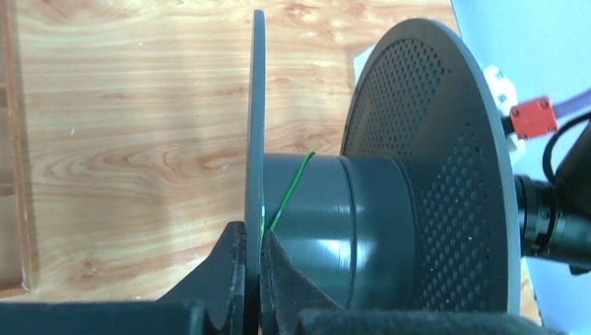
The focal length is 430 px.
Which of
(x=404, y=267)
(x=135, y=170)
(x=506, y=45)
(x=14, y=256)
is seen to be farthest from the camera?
(x=506, y=45)

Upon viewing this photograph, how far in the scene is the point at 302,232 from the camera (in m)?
0.164

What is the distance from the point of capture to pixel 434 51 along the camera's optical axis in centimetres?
16.0

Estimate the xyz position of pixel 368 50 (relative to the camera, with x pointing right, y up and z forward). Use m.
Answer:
(0.101, 0.163, 0.614)

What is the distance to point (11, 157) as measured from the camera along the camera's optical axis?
0.359 m

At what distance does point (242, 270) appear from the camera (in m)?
0.099

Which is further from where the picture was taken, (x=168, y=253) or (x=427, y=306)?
(x=168, y=253)

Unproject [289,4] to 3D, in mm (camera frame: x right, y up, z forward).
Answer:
(-10, 223, 592)

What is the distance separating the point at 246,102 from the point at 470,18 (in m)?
0.581

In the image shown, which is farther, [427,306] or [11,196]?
[11,196]

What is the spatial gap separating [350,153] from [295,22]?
0.398 m

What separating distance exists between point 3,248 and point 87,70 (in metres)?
0.191

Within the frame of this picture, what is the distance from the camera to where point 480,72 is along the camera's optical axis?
5.41 inches

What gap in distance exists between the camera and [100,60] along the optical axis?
16.88 inches

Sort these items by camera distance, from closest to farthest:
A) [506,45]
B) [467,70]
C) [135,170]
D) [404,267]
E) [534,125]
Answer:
[467,70] < [404,267] < [534,125] < [135,170] < [506,45]

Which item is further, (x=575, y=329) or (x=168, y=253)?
(x=575, y=329)

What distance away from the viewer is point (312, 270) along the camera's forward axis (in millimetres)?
161

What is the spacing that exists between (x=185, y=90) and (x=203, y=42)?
6.8 cm

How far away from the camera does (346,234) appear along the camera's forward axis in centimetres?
16.7

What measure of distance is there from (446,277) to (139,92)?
392 mm

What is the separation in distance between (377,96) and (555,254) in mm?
192

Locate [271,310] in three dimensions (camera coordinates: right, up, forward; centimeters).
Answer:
(-0.5, -2.6, 7.6)

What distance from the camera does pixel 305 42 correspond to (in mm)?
593
